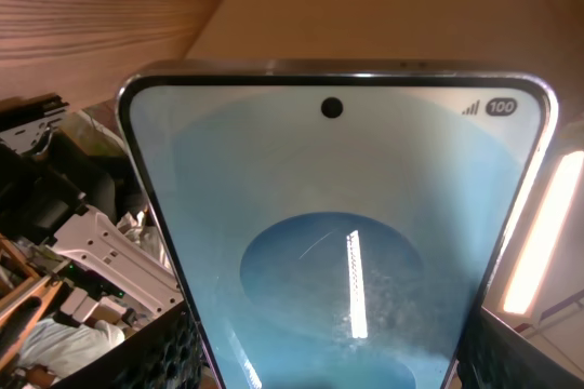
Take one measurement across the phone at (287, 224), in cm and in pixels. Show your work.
Real span ≈ 7.0 cm
Edge pixels: (158, 224), (514, 224)
Span in the image = 514 - 158 = 356 px
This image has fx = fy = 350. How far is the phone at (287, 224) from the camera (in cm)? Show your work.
Depth = focal length × real span / span in the image = 350 × 7.0 / 356 = 6.9 cm
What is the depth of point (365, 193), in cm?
6.5
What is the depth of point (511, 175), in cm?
6.2
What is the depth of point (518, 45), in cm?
73.6
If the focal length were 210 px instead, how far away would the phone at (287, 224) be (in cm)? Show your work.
Depth = focal length × real span / span in the image = 210 × 7.0 / 356 = 4.1 cm
